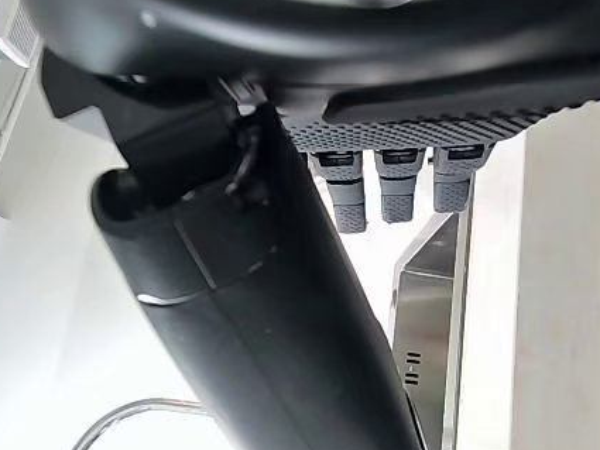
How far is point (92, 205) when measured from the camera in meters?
0.064

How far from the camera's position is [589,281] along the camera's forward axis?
228 mm

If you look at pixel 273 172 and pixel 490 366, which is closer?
pixel 273 172

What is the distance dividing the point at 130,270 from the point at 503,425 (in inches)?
9.12

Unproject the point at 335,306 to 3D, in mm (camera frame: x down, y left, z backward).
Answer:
(14, -6, -71)

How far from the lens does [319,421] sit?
0.076 metres

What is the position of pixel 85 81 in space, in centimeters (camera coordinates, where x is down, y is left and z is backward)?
(-1.9, 2.8, -6.0)

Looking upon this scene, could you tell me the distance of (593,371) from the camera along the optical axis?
216 millimetres

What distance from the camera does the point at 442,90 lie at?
60 millimetres

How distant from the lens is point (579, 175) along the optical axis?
0.798ft

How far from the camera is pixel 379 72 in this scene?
0.057m

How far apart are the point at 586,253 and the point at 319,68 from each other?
0.241 m

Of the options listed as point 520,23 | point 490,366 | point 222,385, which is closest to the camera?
point 520,23

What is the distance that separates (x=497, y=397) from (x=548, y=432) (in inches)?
1.19

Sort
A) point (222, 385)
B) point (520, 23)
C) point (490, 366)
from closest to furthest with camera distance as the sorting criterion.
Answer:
point (520, 23) → point (222, 385) → point (490, 366)

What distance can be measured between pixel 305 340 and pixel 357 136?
0.045m

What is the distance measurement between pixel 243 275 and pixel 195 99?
2.5 centimetres

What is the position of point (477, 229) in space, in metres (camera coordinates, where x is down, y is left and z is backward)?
(0.003, -0.127, -0.294)

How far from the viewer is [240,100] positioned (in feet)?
0.206

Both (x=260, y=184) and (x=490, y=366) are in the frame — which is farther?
(x=490, y=366)

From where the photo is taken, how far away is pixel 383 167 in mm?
151

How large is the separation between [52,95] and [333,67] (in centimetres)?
3.8

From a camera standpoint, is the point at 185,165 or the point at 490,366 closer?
the point at 185,165
